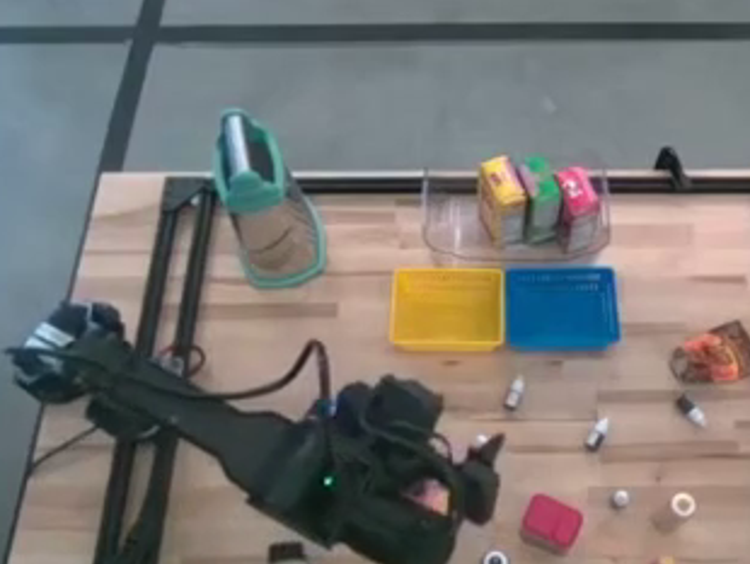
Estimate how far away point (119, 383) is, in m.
0.603
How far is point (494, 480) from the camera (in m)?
0.664
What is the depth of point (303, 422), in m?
0.601
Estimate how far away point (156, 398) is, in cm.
60.0
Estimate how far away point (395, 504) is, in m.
0.594
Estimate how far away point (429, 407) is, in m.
0.659
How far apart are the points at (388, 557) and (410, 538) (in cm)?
2.2
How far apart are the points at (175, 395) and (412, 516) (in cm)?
20.8
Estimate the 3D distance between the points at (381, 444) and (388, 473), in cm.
3.0
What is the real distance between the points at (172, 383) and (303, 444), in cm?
11.8
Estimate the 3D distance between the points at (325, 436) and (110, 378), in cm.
17.5
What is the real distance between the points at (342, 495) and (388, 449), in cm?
8.6
